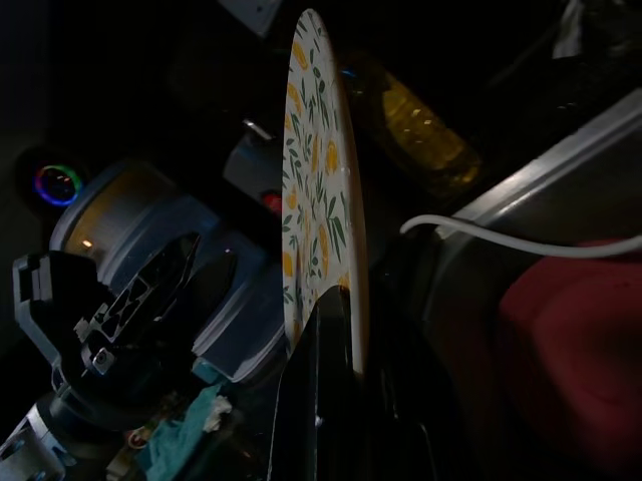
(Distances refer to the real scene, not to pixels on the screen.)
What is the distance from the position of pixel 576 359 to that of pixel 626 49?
28.9cm

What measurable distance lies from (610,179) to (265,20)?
0.433 m

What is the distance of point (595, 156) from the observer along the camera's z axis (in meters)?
0.364

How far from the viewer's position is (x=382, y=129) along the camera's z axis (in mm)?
504

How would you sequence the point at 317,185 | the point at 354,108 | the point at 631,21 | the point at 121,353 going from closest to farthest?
1. the point at 317,185
2. the point at 121,353
3. the point at 631,21
4. the point at 354,108

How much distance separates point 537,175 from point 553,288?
12.0 cm

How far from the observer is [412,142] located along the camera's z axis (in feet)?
1.623

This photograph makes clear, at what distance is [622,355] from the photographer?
372mm

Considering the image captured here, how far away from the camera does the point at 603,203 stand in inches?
14.91

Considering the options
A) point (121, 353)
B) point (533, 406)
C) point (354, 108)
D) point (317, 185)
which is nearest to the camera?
point (317, 185)

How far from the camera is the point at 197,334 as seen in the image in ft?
0.806

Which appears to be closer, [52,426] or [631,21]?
[52,426]

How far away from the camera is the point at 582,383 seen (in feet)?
1.266

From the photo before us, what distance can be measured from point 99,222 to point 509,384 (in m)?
0.639

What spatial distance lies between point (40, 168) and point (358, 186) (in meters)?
0.792

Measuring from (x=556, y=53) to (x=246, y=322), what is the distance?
55.4 centimetres

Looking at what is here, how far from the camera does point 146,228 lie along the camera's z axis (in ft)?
2.193

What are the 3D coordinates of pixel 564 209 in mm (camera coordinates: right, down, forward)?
(242, -21, 397)

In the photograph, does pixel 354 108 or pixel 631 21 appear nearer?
pixel 631 21

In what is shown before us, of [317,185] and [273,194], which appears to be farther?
[273,194]

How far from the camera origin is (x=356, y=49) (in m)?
0.448

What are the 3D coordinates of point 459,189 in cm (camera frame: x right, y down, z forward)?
(16.7, -5.0, 48.1)

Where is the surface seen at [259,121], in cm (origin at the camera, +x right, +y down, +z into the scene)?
(-6.0, -11.0, 40.5)
